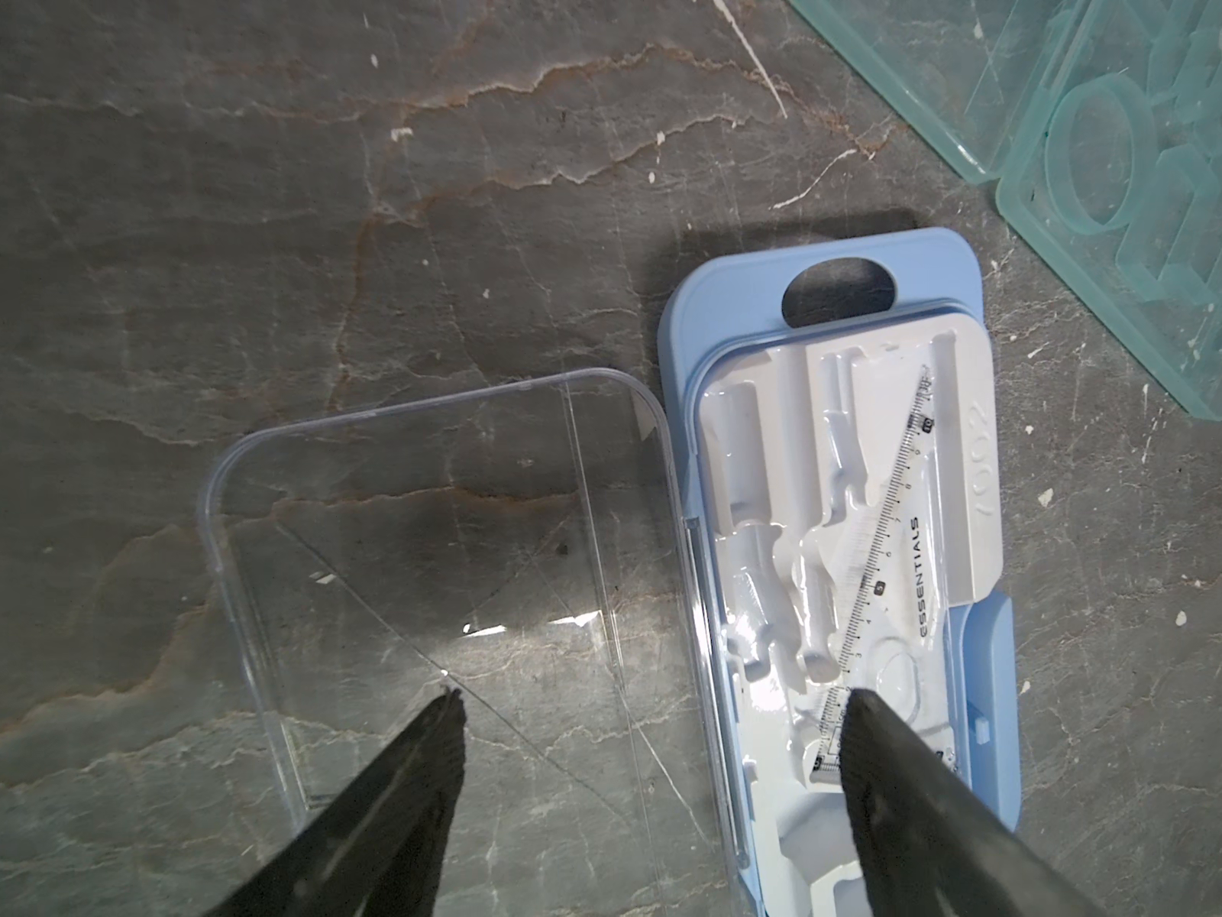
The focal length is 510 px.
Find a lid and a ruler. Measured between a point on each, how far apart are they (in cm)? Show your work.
Lid: pixel (444, 539), depth ≈ 12.8 cm
Ruler: pixel (917, 425), depth ≈ 14.3 cm
Offset in the image plane ≈ 12.9 cm
Depth offset = 14.3 - 12.8 = 1.5 cm
Straight-line distance = sqrt(offset in the image plane^2 + depth offset^2) = sqrt(12.9^2 + 1.5^2) = 13.0 cm
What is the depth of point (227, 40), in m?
0.105
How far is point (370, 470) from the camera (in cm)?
12.2
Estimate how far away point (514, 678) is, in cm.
13.8
